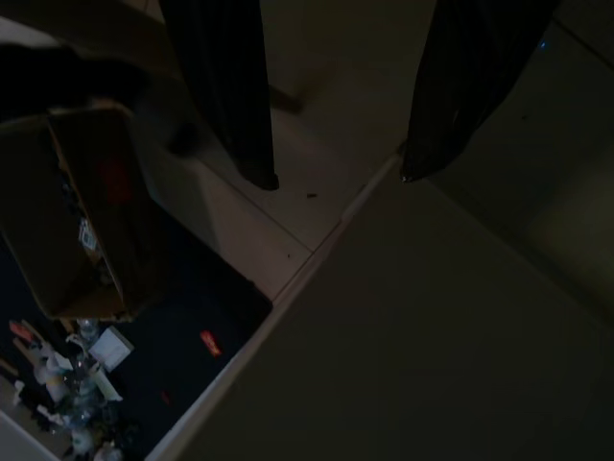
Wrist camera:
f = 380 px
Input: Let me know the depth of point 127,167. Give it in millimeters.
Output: 876 millimeters
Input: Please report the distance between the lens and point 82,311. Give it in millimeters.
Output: 921 millimeters
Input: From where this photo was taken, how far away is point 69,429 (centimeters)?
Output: 132 centimeters
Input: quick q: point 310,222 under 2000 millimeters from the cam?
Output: Yep
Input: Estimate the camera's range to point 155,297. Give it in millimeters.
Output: 925 millimeters
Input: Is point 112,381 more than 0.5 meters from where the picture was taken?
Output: Yep
